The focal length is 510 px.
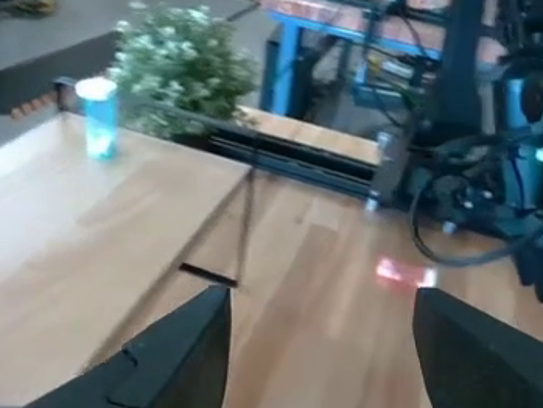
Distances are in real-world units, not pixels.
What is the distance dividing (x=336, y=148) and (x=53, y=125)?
454mm

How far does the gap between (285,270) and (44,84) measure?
8.934ft

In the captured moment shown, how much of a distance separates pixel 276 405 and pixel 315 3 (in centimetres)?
145.6

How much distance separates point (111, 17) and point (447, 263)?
3.917m

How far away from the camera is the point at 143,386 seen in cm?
6.2

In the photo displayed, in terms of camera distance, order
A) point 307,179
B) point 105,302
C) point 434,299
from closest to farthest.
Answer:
point 434,299, point 105,302, point 307,179

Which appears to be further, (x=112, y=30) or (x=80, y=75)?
(x=112, y=30)

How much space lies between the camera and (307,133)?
83.8 centimetres

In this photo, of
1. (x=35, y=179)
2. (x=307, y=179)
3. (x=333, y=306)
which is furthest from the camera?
(x=307, y=179)

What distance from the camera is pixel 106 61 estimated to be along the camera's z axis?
3.235 metres

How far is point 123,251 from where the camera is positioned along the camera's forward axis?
341 millimetres

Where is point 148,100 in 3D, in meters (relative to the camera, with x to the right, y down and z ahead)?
(-0.135, -0.114, 0.565)

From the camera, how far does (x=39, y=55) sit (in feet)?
10.412

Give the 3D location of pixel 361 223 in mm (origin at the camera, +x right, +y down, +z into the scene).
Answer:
(118, 26, 655)

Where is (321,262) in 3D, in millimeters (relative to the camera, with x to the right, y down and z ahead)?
(58, 68, 581)

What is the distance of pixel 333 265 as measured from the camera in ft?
1.904

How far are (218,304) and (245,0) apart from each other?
4741 mm

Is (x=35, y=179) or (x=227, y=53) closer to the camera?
(x=35, y=179)

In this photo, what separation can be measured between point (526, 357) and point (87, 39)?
12.561 ft

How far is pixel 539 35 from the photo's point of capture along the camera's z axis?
1.399ft

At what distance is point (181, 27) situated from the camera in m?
0.569

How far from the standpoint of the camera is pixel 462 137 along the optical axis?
60.7 cm

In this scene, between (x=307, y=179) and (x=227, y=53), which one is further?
(x=307, y=179)
